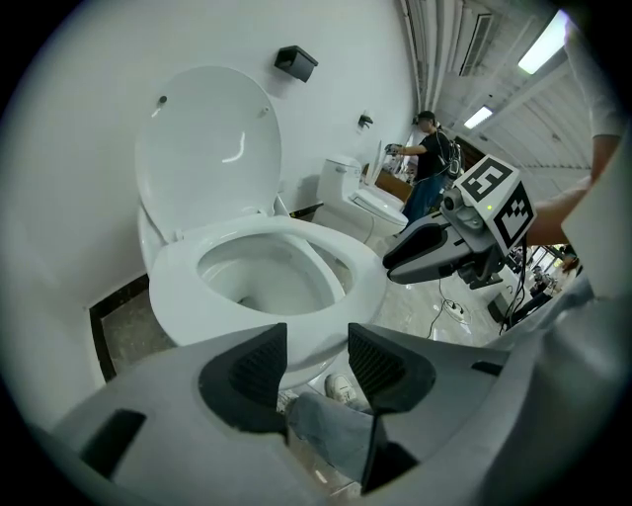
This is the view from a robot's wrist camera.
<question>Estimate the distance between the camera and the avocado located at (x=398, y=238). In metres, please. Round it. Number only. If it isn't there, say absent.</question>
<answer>absent</answer>
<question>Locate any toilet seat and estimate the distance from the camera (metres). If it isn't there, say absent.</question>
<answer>(x=366, y=287), 0.15 meters</answer>
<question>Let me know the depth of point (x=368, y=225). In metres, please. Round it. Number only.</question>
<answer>1.05</answer>
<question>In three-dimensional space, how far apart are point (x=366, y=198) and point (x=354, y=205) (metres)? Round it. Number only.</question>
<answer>0.11</answer>
